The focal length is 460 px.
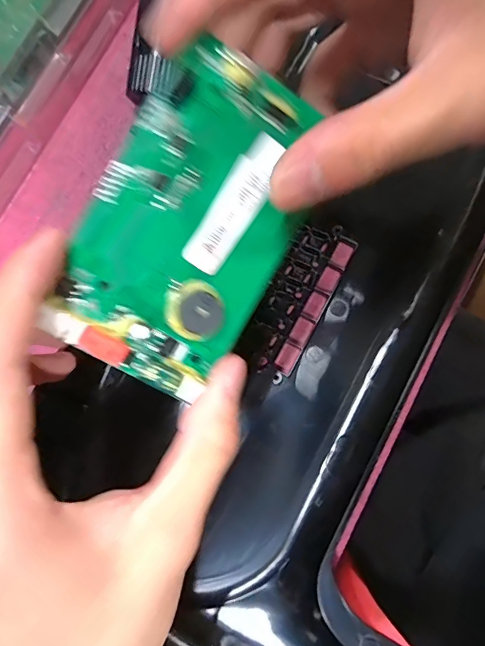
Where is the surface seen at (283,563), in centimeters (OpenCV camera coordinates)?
(1.9, 11.3, 21.9)

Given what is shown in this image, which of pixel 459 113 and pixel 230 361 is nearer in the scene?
pixel 459 113

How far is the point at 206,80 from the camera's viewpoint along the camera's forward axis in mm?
147

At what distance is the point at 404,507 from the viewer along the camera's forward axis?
398 millimetres

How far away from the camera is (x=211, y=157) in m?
0.15

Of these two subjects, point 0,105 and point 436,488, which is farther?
point 436,488

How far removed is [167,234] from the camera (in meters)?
0.15

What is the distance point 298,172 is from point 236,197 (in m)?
0.03

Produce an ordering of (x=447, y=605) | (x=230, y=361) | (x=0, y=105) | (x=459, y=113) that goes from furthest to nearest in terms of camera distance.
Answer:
(x=447, y=605)
(x=0, y=105)
(x=230, y=361)
(x=459, y=113)

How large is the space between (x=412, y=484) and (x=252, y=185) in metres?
0.34

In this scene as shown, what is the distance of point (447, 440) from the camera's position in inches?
15.65

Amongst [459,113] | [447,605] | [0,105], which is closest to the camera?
[459,113]

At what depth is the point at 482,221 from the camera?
24.2 centimetres

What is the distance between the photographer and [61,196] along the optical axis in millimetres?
266

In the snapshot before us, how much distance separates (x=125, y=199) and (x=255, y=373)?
0.12 meters

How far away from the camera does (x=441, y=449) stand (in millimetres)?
397

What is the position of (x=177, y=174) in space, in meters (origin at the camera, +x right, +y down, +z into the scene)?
(-0.021, -0.047, 0.148)

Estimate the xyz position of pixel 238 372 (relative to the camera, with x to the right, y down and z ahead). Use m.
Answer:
(-0.001, 0.016, 0.147)

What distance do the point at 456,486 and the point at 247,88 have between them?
36.2cm

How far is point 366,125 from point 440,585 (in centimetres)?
38.8

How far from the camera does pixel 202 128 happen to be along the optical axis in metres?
0.15

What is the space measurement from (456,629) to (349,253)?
32.3 cm

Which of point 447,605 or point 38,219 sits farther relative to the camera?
point 447,605
